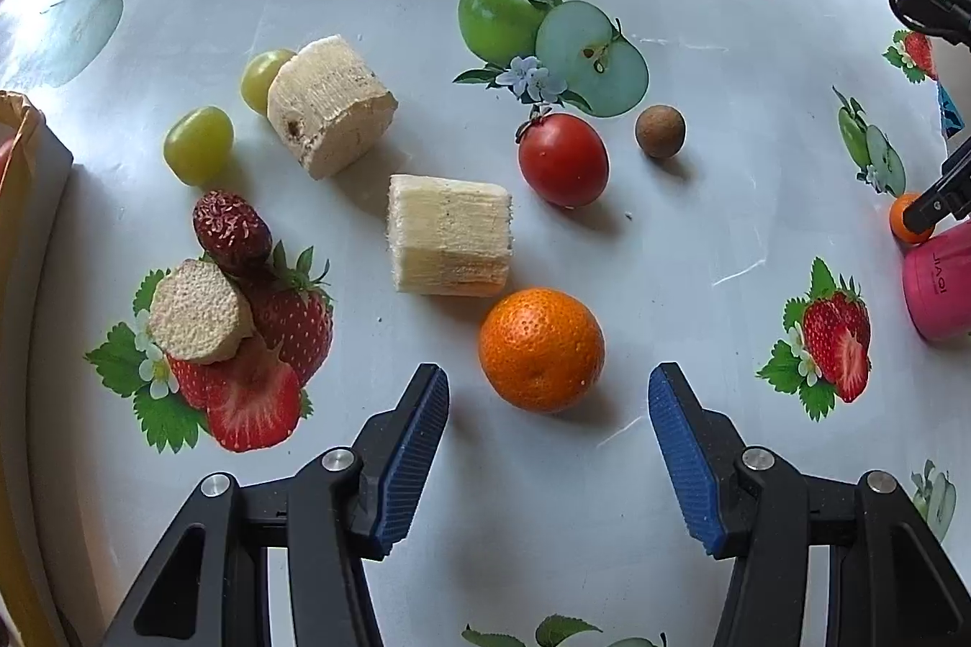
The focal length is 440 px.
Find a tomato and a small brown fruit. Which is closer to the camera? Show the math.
Tomato: pixel (563, 157), depth ≈ 14.2 cm
Small brown fruit: pixel (659, 129), depth ≈ 16.8 cm
Comparison: 14.2 < 16.8
Closer: tomato
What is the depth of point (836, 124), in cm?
24.5
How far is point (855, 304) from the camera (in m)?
0.20
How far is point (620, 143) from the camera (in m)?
0.18
